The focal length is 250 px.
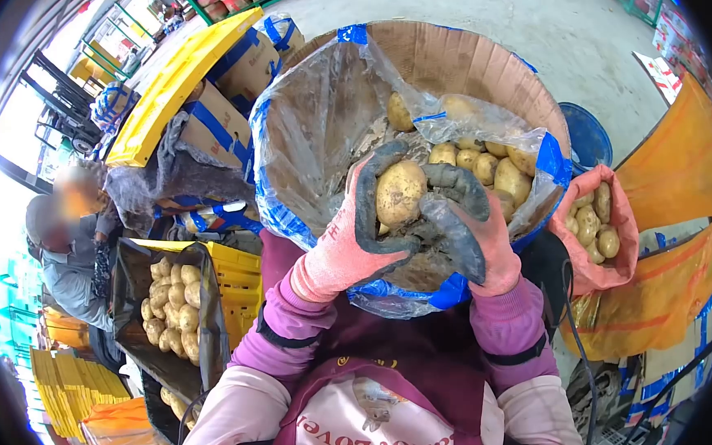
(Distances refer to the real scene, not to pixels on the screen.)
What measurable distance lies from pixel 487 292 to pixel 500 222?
7.1 cm

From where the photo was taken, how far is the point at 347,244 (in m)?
0.227

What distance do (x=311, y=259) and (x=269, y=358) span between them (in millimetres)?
153

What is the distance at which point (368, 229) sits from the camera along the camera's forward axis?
0.763 ft

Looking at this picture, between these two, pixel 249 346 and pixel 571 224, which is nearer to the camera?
pixel 249 346

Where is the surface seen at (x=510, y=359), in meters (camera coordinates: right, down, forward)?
(0.194, 0.172, 0.238)

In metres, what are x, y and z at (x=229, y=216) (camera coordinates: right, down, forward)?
(-0.402, -0.020, 0.733)

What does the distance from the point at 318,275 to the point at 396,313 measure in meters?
0.105

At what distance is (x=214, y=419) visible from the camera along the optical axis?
0.171 meters

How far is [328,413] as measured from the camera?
209 millimetres

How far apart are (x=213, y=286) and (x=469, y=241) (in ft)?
1.521

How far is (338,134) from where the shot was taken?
0.500m

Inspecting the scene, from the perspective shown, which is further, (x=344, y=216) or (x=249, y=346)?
(x=249, y=346)

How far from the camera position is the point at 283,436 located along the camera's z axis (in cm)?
17.5

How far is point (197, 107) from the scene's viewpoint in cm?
48.3

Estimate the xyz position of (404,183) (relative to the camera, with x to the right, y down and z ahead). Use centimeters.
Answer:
(4.4, -3.6, 22.6)

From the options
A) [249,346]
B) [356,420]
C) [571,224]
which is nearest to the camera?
[356,420]

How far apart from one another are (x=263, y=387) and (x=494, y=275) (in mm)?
294

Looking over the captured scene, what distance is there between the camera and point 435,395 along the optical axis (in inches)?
8.44

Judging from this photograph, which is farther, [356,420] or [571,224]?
[571,224]

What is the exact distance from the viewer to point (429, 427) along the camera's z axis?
179 millimetres

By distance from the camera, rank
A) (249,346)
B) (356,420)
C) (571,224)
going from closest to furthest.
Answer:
(356,420)
(249,346)
(571,224)

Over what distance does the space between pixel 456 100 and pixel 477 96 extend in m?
0.055
